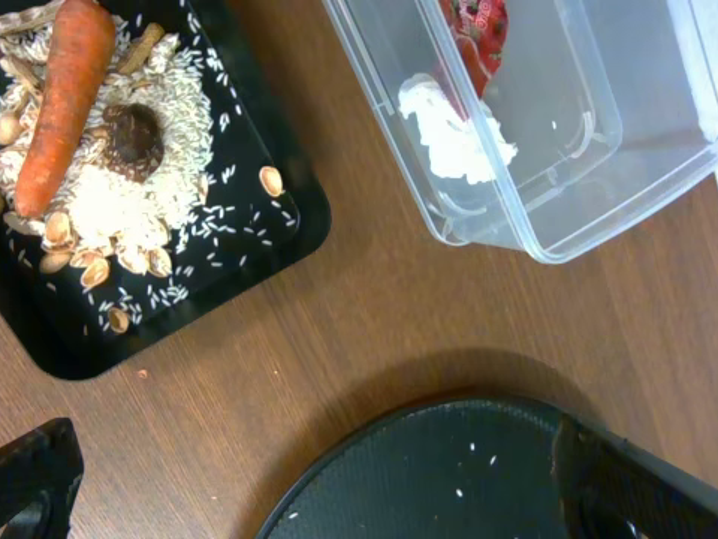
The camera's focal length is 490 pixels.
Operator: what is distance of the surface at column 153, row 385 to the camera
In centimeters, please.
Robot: 30.4
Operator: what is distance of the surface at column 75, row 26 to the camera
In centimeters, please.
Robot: 24.5
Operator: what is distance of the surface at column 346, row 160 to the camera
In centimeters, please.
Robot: 33.9
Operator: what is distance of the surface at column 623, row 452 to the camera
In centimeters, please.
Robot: 7.9
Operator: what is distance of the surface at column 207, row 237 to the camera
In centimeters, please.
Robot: 30.6
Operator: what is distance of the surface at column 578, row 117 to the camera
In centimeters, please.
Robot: 39.7
